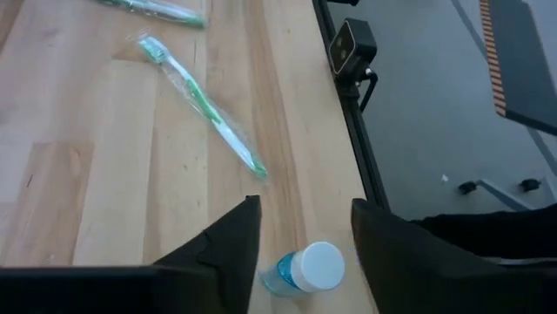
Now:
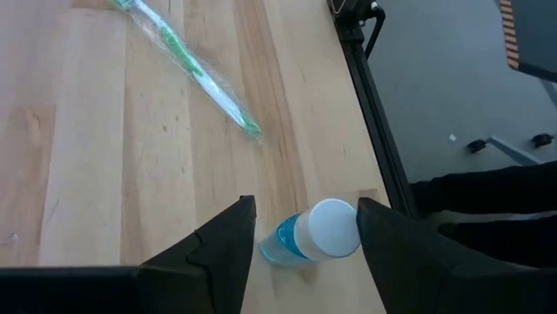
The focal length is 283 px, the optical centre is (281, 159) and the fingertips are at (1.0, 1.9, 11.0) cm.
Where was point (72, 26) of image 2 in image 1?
[113, 75]
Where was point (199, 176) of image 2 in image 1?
[213, 211]
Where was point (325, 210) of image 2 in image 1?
[315, 251]
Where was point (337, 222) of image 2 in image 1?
[325, 261]
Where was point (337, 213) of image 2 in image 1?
[325, 253]
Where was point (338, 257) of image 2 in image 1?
[326, 290]
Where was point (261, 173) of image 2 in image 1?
[266, 210]
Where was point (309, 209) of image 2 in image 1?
[303, 248]
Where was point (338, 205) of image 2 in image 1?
[326, 247]
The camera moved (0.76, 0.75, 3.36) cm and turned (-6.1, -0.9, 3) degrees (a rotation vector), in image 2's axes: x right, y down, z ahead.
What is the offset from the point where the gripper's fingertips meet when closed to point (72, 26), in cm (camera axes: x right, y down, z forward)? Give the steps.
In image 1: (113, 75)
Lens distortion: small
With the camera's turn undone = (113, 75) rotated by (6.1, 0.9, -3) degrees = (108, 51)
Parallax in x = 108 - 72 = 36 px
Pixels from centre = 108 - 281 = -173 px
Depth = (focal length * move right - pixels from centre * move ahead) / parallax = (283 * 0.76 - (-173) * 3.36) / 36 = (215.08 - (-581.28)) / 36 = 796.36 / 36 = 22.1 cm
Right of the camera ~ -16.5 cm
Down from the camera ~ -10.5 cm
Offset = (right, down, depth) - fingertips = (-16.5, -10.5, 22.1) - (1.0, 1.9, 11.0) = (-17.5, -12.4, 11.1) cm
Would the fingertips close on that exact spot? no
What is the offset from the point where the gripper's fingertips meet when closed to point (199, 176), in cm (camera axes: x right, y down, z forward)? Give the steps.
In image 1: (213, 211)
Lens distortion: small
With the camera's turn undone = (213, 211) rotated by (6.1, 0.9, -3) degrees = (221, 184)
Parallax in x = 221 - 199 = 22 px
Pixels from centre = 221 - 281 = -60 px
Depth = (focal length * move right - pixels from centre * move ahead) / parallax = (283 * 0.76 - (-60) * 3.36) / 22 = (215.08 - (-201.6)) / 22 = 416.68 / 22 = 18.9 cm
Right of the camera = (x - centre x) * depth / focal length = (199 - 281) * 18.9 / 283 = -5.5 cm
Down from the camera = (y - centre y) * depth / focal length = (176 - 159) * 18.9 / 283 = 1.1 cm
Offset = (right, down, depth) - fingertips = (-5.5, 1.1, 18.9) - (1.0, 1.9, 11.0) = (-6.5, -0.8, 7.9) cm
Would the fingertips close on that exact spot? no
